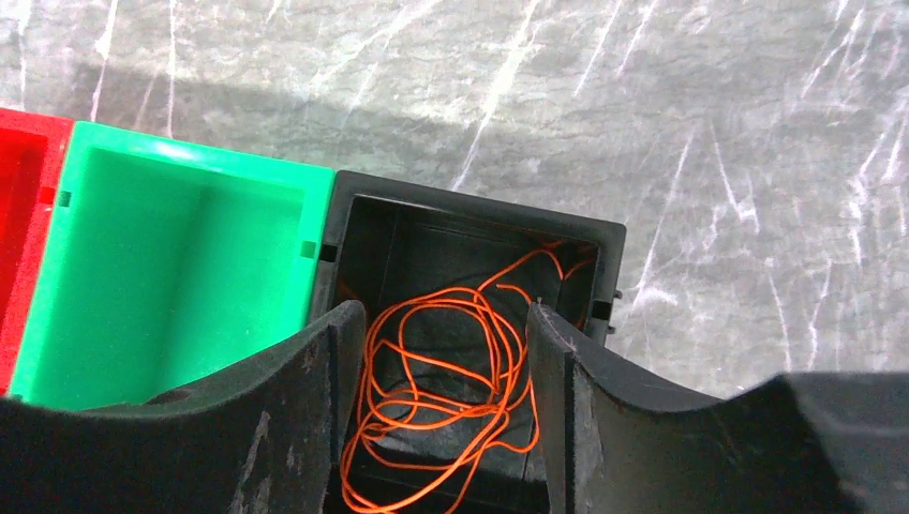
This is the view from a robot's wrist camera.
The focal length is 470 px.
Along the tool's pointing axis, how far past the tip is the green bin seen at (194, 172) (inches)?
3.4 in.
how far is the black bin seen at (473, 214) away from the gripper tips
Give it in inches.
2.1 in.
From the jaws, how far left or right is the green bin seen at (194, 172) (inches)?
Left by 4.7 in.
